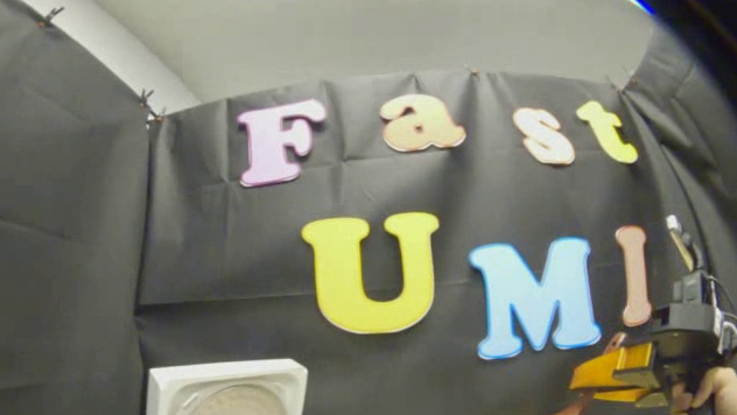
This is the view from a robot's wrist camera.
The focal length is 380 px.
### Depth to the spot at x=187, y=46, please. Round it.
2.4 m

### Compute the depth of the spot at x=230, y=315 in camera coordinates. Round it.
0.9 m

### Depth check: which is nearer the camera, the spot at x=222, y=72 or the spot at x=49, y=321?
the spot at x=49, y=321

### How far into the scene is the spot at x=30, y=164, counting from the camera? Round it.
0.6 m

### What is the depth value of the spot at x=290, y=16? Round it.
2.3 m

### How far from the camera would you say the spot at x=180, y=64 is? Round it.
2.6 m

